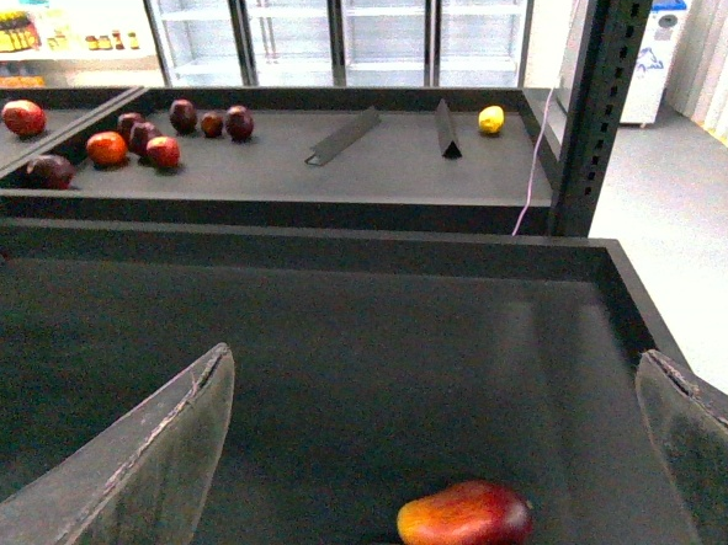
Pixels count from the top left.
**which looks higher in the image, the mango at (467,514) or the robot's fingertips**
In the image, the robot's fingertips appear higher than the mango at (467,514).

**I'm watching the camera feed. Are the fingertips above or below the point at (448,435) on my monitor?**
In the image, the fingertips are above the point at (448,435).

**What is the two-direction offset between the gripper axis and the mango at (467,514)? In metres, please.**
You'd move 0.057 metres right and 0.349 metres down.

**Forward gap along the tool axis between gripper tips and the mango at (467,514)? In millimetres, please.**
I'd say 185 millimetres.

